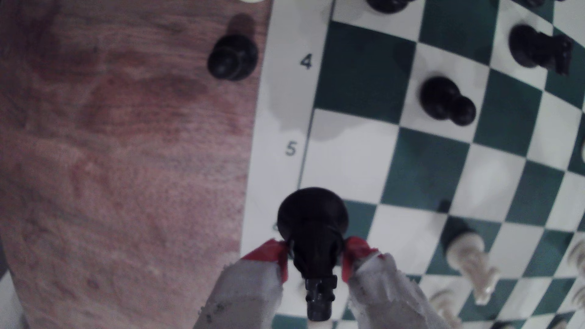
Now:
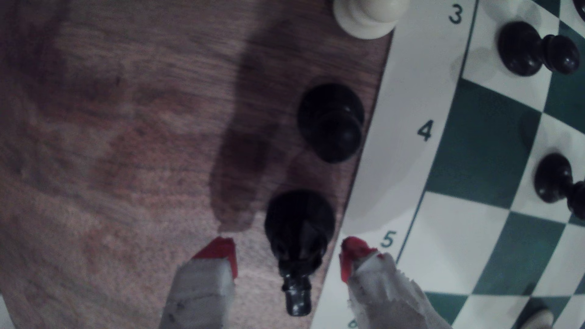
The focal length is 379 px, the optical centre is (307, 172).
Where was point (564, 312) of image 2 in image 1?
[496, 239]
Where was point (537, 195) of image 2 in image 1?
[426, 113]
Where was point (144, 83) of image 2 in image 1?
[113, 48]
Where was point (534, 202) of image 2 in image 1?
[424, 119]
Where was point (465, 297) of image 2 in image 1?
[374, 206]
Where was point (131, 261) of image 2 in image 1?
[106, 182]
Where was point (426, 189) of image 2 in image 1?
[315, 107]
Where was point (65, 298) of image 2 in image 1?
[58, 228]
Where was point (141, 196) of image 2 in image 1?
[113, 128]
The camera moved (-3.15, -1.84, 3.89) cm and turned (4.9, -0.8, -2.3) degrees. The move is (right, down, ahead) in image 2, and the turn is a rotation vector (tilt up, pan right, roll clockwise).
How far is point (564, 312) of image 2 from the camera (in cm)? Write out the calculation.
In image 1: (496, 239)
Lens distortion: too large to triangulate
Depth by eye: about 14.0 cm
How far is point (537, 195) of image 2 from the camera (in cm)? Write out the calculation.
In image 1: (426, 113)
Lens distortion: too large to triangulate
Depth by eye: about 11.3 cm
